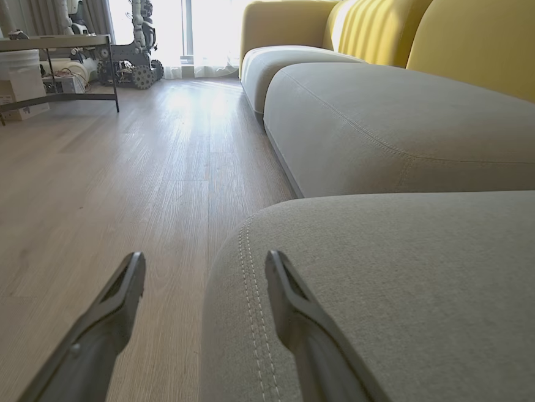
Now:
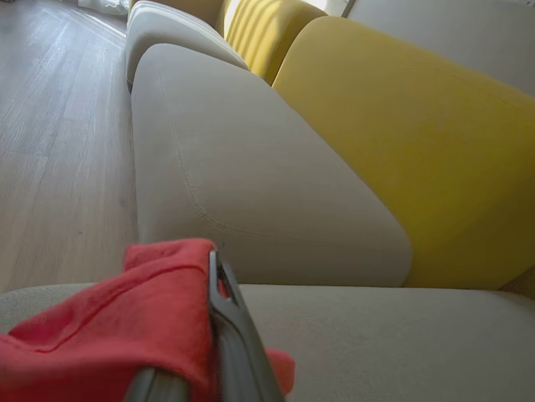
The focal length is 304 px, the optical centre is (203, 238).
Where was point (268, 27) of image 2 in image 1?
[386, 22]
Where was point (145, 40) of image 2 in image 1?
[269, 70]
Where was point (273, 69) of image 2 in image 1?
[402, 55]
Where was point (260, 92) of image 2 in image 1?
[400, 71]
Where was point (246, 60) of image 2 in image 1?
[367, 60]
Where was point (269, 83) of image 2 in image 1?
[402, 67]
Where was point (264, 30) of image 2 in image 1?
[382, 26]
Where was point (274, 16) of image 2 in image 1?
[391, 9]
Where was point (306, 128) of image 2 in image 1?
[471, 85]
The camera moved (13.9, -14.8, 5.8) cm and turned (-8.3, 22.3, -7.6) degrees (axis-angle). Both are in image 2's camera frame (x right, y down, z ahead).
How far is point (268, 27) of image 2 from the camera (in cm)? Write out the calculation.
In image 1: (386, 22)
Lens distortion: too large to triangulate
Depth by eye ≈ 155.3 cm
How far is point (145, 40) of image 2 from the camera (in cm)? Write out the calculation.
In image 1: (269, 70)
Lens distortion: small
Corrected for the turn = (269, 70) rotated by (8.3, -22.3, 7.6) degrees = (176, 15)
Shift in x = 176 - 145 = 31 px
Pixels from centre = 176 - 203 = -27 px
Depth = (focal length * move right - pixels from centre * move ahead) / shift = (304 * 13.9 - (-27) * 5.8) / 31 = (4225.6 - (-156.6)) / 31 = 4382.2 / 31 = 141.4 cm
